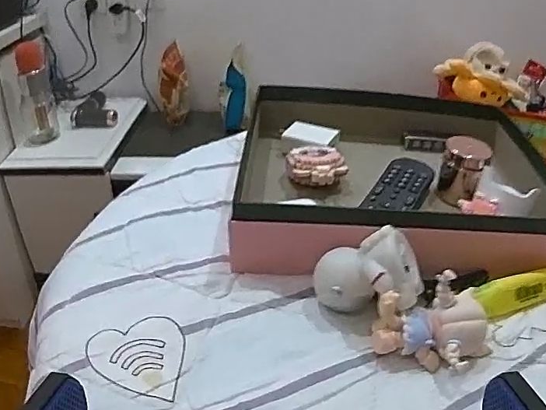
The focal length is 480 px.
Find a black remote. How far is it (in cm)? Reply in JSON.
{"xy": [401, 187], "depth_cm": 41.5}
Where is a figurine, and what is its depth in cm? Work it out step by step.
Location: (350, 275)
Edges: (320, 301), (416, 259)
Apparent size = √((416 − 320)² + (301 − 259)²) = 105 px
Real size ≈ 6.8 cm
Distance from the camera = focal length × real size ÷ apparent size = 480 × 6.8 ÷ 105 = 31.1 cm
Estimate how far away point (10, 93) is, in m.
1.026
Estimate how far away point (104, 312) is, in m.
0.309
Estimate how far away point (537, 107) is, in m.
1.141
